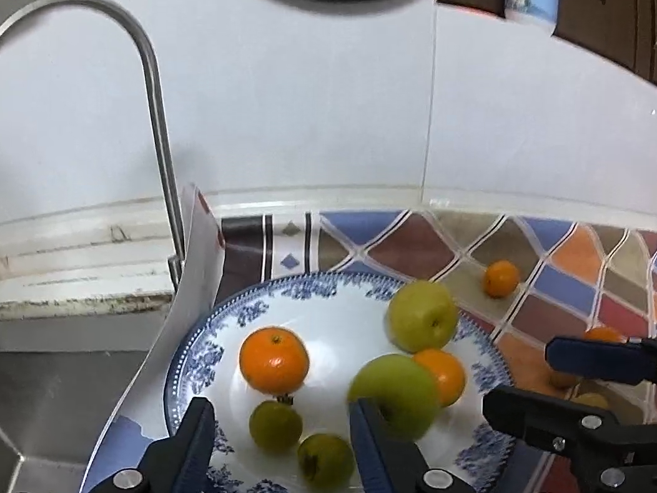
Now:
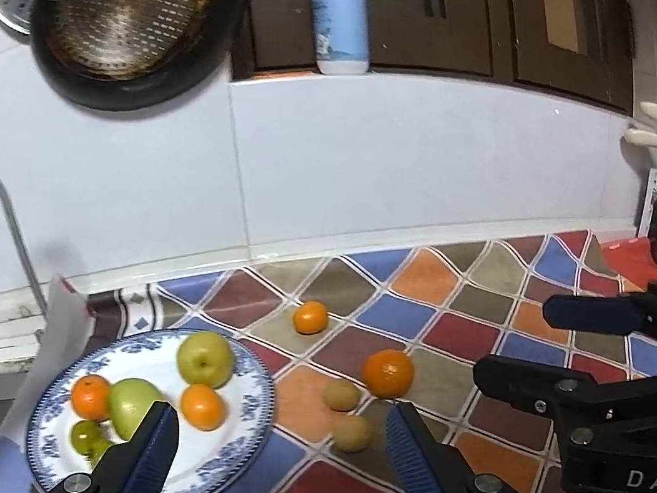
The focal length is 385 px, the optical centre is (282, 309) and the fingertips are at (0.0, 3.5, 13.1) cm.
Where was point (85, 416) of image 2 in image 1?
[267, 390]
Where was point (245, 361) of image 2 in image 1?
[458, 322]
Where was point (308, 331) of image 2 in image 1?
[497, 294]
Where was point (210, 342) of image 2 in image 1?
[438, 296]
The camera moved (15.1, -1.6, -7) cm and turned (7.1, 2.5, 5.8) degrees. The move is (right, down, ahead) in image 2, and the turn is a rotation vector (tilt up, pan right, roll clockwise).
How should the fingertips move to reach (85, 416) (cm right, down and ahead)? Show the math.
In image 1: (267, 390)
Lens distortion: too large to triangulate
Depth by eye ≈ 28.0 cm
Right of the camera ≈ -16.3 cm
Down from the camera ≈ 8.9 cm
From the fingertips = (right, down, depth) − fingertips = (-16.3, 8.9, 28.0) − (0.0, 3.5, 13.1) = (-16.3, 5.4, 14.9) cm
Is that point where the fingertips would close? no
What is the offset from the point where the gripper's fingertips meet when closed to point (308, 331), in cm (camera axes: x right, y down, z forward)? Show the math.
In image 1: (497, 294)
Lens distortion: too large to triangulate
Depth by eye ≈ 37.6 cm
Right of the camera = (x − centre x) × depth / focal length = (308 − 282) × 37.6 / 385 = 2.5 cm
Down from the camera = (y − centre y) × depth / focal length = (331 − 309) × 37.6 / 385 = 2.1 cm
From the fingertips = (right, down, depth) − fingertips = (2.5, 2.1, 37.6) − (0.0, 3.5, 13.1) = (2.5, -1.4, 24.5) cm
Is that point where the fingertips would close? no
